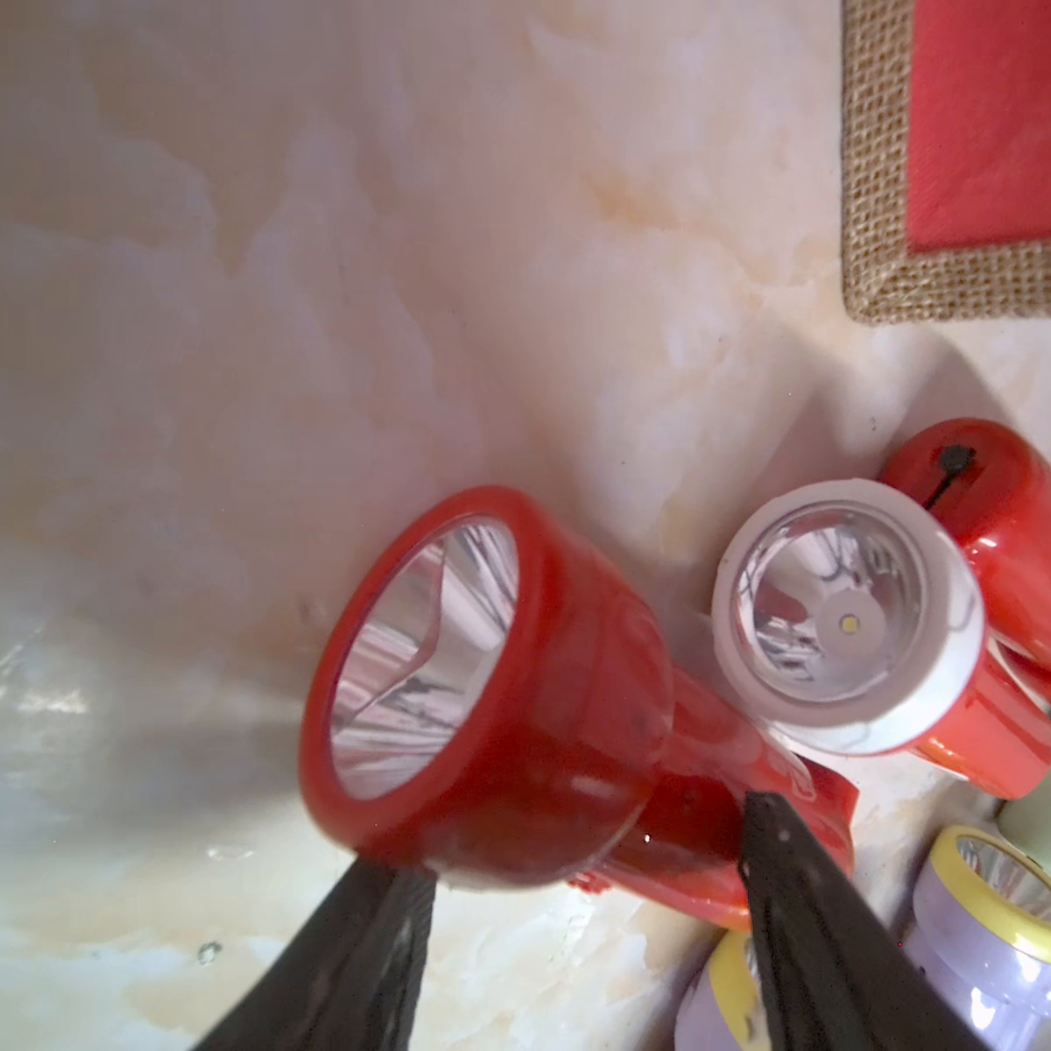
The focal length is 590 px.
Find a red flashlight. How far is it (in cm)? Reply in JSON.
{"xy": [518, 753], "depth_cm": 6.4}
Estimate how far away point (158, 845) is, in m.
0.089
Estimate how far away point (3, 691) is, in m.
0.075
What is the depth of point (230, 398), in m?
0.078
